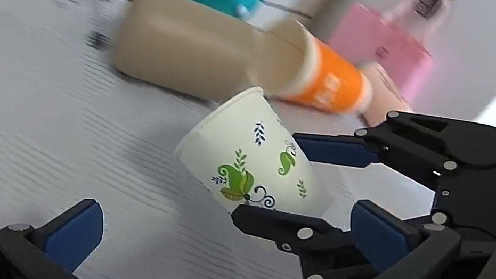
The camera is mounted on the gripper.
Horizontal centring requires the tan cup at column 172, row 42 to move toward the right.
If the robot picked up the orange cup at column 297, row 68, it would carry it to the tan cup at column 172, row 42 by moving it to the left in the frame.
